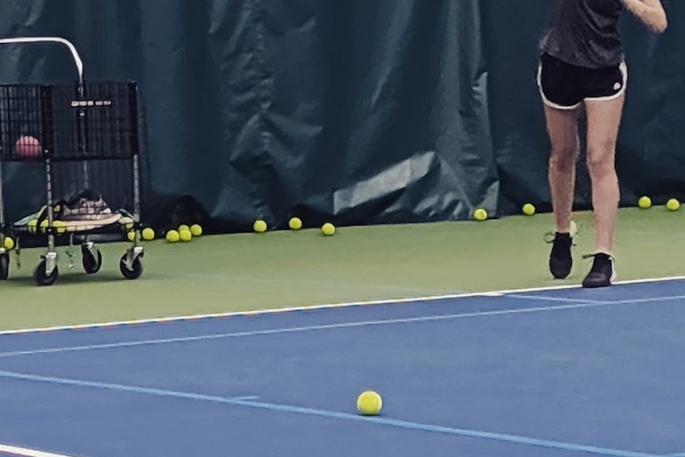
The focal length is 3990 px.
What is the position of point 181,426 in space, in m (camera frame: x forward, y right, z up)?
(10.30, -0.42, -0.51)

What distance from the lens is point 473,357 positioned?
40.8 feet

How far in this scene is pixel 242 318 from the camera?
573 inches

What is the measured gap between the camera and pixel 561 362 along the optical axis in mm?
12120

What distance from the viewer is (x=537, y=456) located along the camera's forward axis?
9.32 metres

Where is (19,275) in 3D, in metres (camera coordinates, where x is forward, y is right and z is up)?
(17.93, -1.46, -0.21)

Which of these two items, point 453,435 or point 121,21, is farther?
point 121,21

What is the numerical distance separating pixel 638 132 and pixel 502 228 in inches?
87.3

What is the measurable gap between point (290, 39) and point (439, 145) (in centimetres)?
124

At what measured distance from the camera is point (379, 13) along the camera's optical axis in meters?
21.6

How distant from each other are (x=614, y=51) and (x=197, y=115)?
5602 mm

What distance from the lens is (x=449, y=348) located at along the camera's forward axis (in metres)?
12.8

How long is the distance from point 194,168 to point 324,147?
0.91 metres

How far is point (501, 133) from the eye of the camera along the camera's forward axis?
73.3 feet

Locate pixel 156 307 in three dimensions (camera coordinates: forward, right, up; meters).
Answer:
(15.41, -0.72, -0.31)

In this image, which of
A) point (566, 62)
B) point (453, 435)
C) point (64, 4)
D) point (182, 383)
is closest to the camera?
point (453, 435)

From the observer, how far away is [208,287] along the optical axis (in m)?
16.7

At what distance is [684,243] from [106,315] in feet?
16.4

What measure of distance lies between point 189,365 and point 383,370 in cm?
67

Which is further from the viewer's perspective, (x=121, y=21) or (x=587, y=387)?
(x=121, y=21)

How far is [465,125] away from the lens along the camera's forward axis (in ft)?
72.0

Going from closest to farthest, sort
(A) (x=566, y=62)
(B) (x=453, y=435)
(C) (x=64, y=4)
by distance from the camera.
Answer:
(B) (x=453, y=435) < (A) (x=566, y=62) < (C) (x=64, y=4)

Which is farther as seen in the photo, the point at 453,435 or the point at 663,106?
the point at 663,106
